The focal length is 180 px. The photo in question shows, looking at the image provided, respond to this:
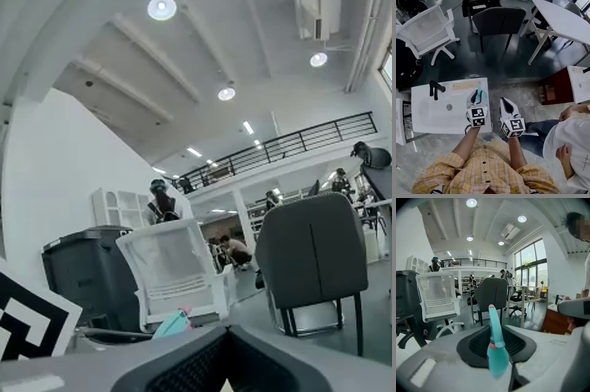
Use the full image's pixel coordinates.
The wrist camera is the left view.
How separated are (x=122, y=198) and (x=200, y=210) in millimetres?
4157

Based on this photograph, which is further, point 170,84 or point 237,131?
point 237,131

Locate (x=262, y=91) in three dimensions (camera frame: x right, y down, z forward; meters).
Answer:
(1.906, -3.305, 5.317)

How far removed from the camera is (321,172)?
487.3 cm

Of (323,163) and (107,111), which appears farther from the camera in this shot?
(107,111)

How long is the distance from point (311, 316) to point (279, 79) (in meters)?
6.26

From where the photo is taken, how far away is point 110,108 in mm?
5772

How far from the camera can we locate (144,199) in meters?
3.35

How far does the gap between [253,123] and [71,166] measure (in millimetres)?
5312

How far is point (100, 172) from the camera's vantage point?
2.92 m

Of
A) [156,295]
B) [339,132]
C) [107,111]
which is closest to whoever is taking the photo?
[156,295]

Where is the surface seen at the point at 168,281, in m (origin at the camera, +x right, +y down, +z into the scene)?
(-0.148, 0.427, 0.873)

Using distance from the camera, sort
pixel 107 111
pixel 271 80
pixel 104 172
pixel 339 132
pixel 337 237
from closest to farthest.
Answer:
pixel 337 237 < pixel 104 172 < pixel 339 132 < pixel 271 80 < pixel 107 111

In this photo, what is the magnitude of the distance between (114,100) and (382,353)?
7.15 meters

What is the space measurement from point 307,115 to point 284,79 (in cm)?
134.8

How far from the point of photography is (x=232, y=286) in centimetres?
99.5

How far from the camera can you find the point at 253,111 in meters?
5.55

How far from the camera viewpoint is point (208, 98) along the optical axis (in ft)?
19.81

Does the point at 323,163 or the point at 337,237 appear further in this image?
the point at 323,163

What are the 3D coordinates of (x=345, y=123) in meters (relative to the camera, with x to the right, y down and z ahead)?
(3.993, -2.242, 4.127)

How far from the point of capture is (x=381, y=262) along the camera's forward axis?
1523 millimetres

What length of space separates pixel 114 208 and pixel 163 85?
14.850 ft

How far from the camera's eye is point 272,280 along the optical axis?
584mm
